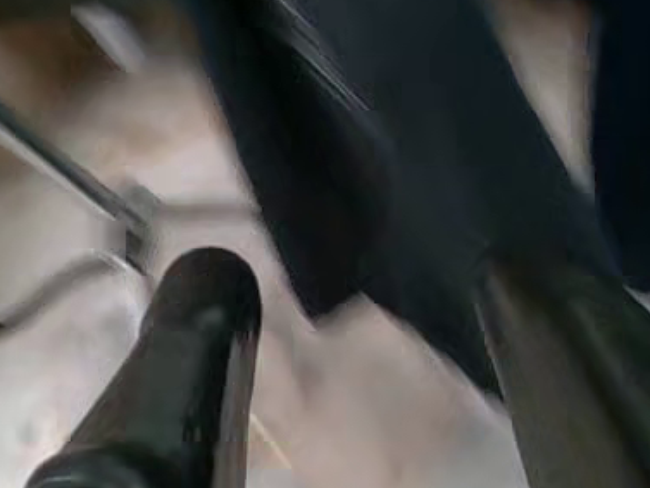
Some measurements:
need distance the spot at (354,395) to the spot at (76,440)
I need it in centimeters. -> 77.3 cm
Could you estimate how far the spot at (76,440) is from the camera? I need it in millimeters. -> 64 mm
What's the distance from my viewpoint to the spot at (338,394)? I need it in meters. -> 0.825 m
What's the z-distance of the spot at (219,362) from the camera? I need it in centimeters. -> 7.1 cm
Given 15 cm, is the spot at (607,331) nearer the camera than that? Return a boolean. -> true
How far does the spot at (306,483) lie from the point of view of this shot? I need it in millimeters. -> 774 mm
